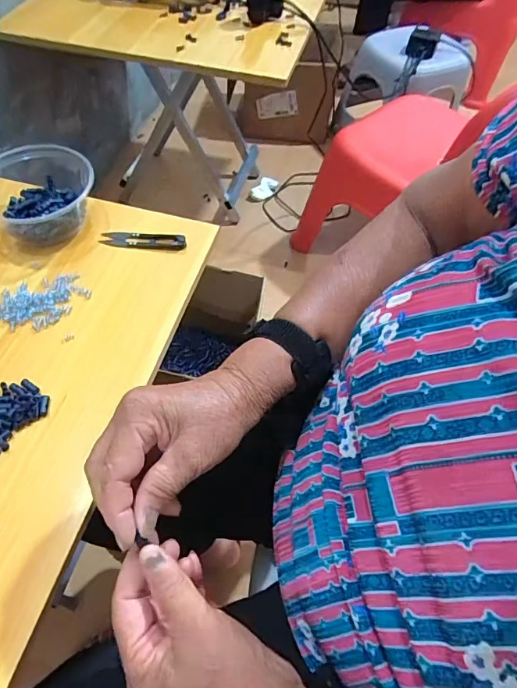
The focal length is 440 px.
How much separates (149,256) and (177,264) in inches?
1.44

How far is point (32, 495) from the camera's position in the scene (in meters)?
0.352

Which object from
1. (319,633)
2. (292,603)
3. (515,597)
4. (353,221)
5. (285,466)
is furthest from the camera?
(353,221)

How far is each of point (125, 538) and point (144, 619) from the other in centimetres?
4.9

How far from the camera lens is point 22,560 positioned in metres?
0.325

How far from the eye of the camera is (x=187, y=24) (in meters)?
0.866

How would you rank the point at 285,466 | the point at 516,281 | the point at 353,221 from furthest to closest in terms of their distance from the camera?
the point at 353,221, the point at 285,466, the point at 516,281

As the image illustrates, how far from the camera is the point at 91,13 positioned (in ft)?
2.806

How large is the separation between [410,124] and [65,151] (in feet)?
3.141

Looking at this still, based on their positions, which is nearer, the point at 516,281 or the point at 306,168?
the point at 516,281

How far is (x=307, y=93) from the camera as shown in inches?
56.54

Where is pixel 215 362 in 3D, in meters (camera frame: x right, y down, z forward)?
(-0.103, 0.042, 0.995)

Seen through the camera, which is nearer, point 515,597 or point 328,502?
point 515,597

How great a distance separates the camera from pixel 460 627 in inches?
7.23

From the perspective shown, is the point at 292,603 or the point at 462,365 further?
the point at 292,603

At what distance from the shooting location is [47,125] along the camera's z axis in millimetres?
1230

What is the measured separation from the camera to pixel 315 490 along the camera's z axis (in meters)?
0.300

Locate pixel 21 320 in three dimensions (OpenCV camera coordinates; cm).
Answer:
(-24.9, -2.4, 44.0)

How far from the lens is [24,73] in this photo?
1.060m

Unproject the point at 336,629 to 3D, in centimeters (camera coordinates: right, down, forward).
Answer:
(4.4, 16.9, 26.6)

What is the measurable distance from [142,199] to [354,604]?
127.3 cm

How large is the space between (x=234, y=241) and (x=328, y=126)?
0.663 m

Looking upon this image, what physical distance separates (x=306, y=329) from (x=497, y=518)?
6.87 inches
